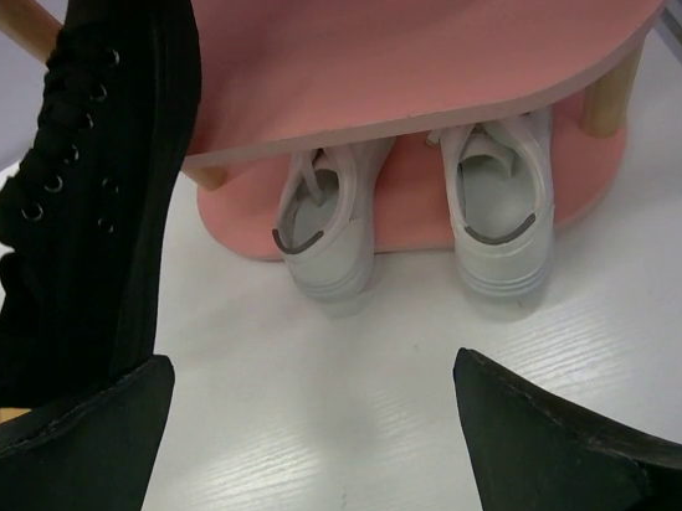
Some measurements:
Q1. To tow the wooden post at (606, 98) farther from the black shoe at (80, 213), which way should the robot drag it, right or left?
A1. Right.

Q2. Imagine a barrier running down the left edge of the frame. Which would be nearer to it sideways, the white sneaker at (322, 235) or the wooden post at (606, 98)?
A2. The white sneaker.

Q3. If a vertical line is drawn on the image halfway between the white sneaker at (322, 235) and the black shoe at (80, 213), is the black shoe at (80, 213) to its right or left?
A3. Left.

